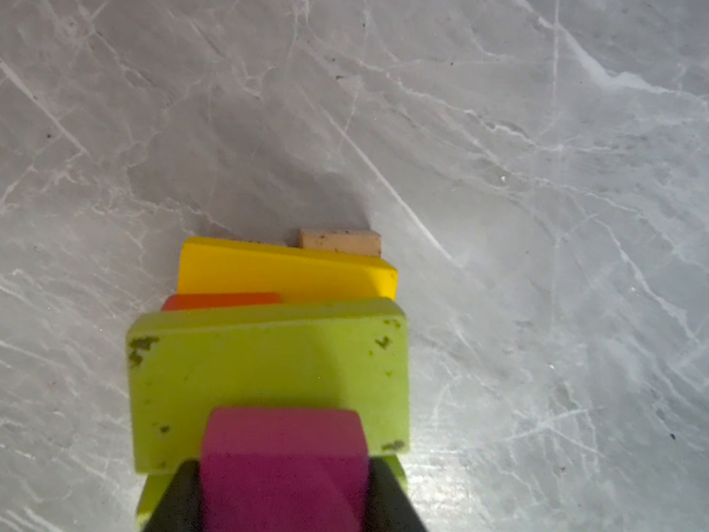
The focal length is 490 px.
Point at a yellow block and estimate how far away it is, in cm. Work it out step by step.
Pixel: (284, 273)
Endpoints: (179, 265), (397, 282)
Apparent size = sqrt((397 - 179)^2 + (282 - 265)^2) = 219 px
Physical size: about 6.0 cm
Depth = focal length * physical size / apparent size = 490 * 6.0 / 219 = 13.4 cm
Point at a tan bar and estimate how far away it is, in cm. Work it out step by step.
Pixel: (340, 241)
Endpoints: (298, 234), (382, 244)
Apparent size = sqrt((382 - 298)^2 + (244 - 234)^2) = 85 px
Physical size: about 2.6 cm
Depth = focal length * physical size / apparent size = 490 * 2.6 / 85 = 15.0 cm
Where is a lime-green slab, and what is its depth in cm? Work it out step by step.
Pixel: (268, 363)
Endpoints: (130, 394), (407, 374)
Apparent size = sqrt((407 - 130)^2 + (394 - 374)^2) = 278 px
Physical size: about 6.0 cm
Depth = focal length * physical size / apparent size = 490 * 6.0 / 278 = 10.6 cm
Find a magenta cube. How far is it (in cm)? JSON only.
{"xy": [281, 509], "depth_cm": 8.5}
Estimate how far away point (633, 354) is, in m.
0.17
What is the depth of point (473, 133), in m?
0.16
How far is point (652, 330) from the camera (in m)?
0.17
